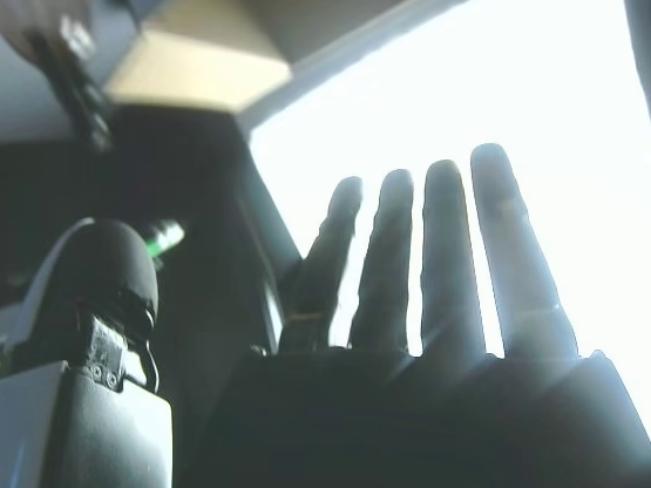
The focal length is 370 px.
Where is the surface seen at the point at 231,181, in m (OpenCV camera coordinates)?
(-0.193, -0.129, 0.763)

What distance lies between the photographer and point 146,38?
0.185 meters

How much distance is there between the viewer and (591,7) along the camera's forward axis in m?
0.458

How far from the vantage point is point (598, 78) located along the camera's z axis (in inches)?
18.94

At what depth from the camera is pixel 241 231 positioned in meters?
0.770

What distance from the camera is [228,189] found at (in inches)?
30.27

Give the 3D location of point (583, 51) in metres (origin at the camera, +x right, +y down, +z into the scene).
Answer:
(0.348, -0.260, 0.477)

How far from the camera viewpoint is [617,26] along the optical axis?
1.506 feet

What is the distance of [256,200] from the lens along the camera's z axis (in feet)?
2.487

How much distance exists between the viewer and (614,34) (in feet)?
1.515

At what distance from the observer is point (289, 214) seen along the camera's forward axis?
76.1cm

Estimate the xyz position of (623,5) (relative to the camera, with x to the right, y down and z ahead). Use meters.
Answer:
(0.389, -0.312, 0.453)
